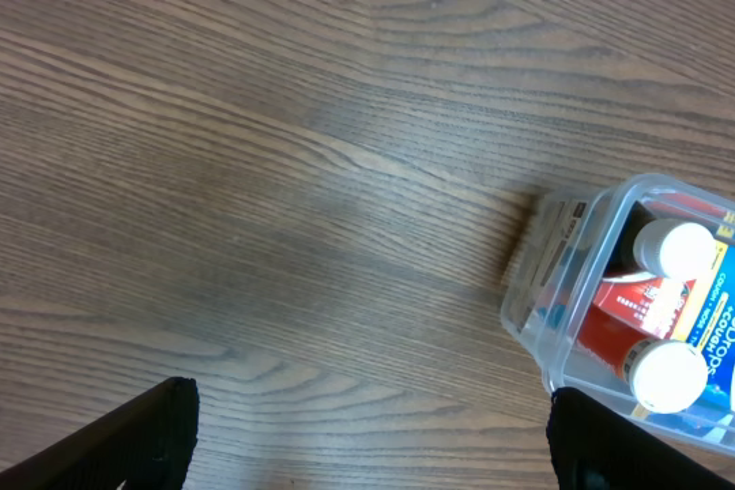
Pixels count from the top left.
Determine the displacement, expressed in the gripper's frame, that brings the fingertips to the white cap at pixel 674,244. 14.7 cm to the right, 2.0 cm down, 12.0 cm forward.
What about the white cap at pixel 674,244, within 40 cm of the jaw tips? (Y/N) Y.
